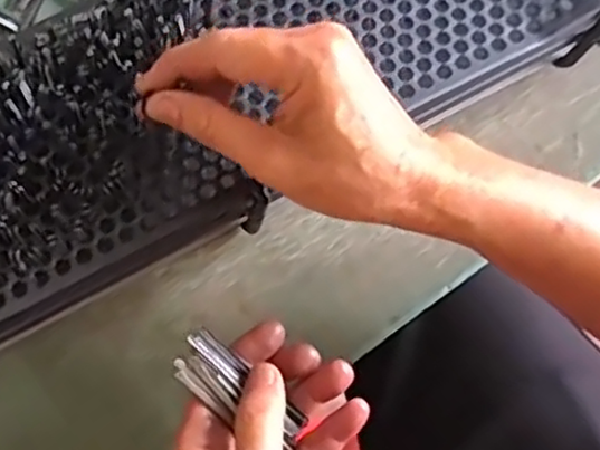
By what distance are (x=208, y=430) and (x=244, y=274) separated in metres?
0.114

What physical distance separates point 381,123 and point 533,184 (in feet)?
0.249

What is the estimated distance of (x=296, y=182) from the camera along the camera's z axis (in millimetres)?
310

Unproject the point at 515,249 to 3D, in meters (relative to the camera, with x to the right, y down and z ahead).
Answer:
(0.088, 0.011, 0.331)

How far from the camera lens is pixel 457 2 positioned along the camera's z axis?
427 mm

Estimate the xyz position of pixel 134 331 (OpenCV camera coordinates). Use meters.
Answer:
(-0.093, 0.060, 0.401)

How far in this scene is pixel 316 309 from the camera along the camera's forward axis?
1.405 feet

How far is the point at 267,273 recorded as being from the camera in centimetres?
42.8

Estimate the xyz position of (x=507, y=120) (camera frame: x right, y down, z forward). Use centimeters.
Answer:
(12.4, -6.4, 48.5)

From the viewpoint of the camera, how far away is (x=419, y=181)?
317 millimetres

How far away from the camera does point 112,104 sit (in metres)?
0.354

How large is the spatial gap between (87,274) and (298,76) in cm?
14.1

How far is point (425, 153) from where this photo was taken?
1.057 feet

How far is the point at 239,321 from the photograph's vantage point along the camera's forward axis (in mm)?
420

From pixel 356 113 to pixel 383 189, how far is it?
0.112 ft

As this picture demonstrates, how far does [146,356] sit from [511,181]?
0.207 metres

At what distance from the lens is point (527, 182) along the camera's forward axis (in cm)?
33.7
